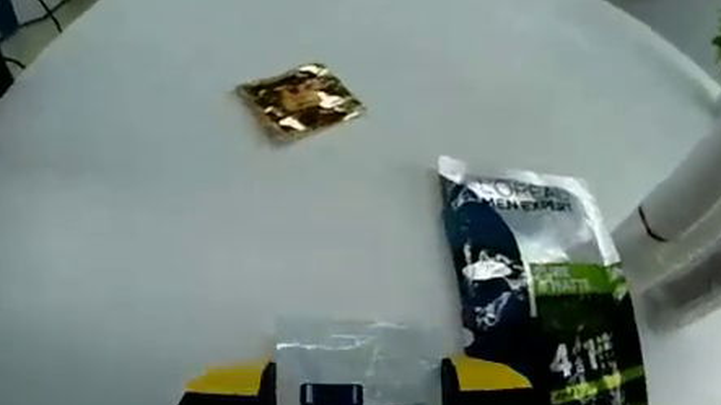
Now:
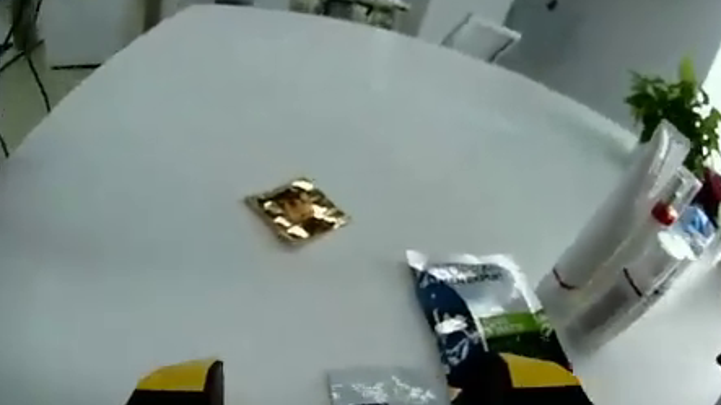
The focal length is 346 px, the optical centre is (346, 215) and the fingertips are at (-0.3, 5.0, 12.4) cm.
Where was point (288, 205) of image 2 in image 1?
[287, 93]
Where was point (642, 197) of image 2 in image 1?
out of view
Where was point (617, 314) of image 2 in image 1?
[716, 290]
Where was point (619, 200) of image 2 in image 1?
out of view
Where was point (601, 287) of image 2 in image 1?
[697, 245]
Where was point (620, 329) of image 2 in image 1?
[711, 309]
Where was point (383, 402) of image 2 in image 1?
[355, 382]
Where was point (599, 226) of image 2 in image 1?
[706, 161]
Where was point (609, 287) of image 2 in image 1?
[709, 248]
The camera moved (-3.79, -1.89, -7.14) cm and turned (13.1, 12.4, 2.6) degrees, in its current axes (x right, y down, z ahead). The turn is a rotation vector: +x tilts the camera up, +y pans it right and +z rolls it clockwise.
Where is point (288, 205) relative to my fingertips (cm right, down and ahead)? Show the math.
Match in image 1: (287, 93)
Lens distortion: small
Corrected for the turn = (287, 93) rotated by (-13.1, -12.4, -2.6) degrees = (207, 177)
Parallax in x = 207 - 288 = -81 px
Pixels from centre = 207 - 346 = -139 px
Depth = (focal length * move right - pixels from centre * move ahead) / parallax = (346 * (-3.79) - (-139) * (-7.14)) / (-81) = (-1311.34 - 992.46) / (-81) = -2303.8 / (-81) = 28.4 cm
Right of the camera = (x - centre x) * depth / focal length = (288 - 346) * 28.4 / 346 = -4.8 cm
Down from the camera = (y - centre y) * depth / focal length = (205 - 215) * 28.4 / 346 = -0.8 cm
From the fingertips = (right, down, depth) - fingertips = (-4.8, -0.8, 28.4) - (-0.3, 5.0, 12.4) = (-4.5, -5.8, 16.0) cm
Between the fingers? no
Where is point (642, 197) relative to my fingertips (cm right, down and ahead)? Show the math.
Match in image 1: out of view, so can't triangulate
Estimated depth ~ 17.8 cm
Right of the camera ~ 21.1 cm
Down from the camera ~ -1.3 cm
From the fingertips = (right, down, depth) - fingertips = (21.1, -1.3, 17.8) - (-0.3, 5.0, 12.4) = (21.4, -6.3, 5.4) cm
Between the fingers? no
